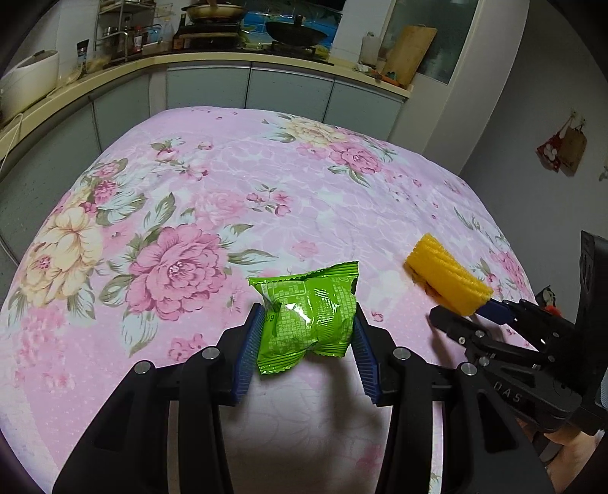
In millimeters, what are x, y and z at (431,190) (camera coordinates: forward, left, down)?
(308, -193, -93)

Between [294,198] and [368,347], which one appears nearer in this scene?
[368,347]

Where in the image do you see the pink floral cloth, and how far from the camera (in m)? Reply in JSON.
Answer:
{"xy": [190, 213], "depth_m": 0.176}

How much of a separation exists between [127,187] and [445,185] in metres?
0.461

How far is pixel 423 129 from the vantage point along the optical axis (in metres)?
0.836

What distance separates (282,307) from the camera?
0.105 m

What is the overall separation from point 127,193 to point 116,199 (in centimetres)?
1.2

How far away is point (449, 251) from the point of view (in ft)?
0.752

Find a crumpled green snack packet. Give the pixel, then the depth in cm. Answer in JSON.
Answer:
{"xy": [308, 323], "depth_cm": 10.1}

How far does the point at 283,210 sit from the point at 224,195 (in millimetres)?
55

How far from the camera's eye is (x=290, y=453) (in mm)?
89

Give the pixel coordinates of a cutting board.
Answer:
(410, 53)

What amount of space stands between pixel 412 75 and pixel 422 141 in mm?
371

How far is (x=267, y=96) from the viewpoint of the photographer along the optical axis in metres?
0.831

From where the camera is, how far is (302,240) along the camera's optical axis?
7.37 inches

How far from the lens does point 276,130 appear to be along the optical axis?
0.986 ft

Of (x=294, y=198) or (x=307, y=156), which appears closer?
(x=294, y=198)

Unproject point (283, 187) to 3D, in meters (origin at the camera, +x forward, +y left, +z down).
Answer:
(0.225, 0.020, -0.064)

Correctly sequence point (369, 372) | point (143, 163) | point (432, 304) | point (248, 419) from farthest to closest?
point (143, 163), point (432, 304), point (248, 419), point (369, 372)

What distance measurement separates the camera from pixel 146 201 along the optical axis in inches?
6.75
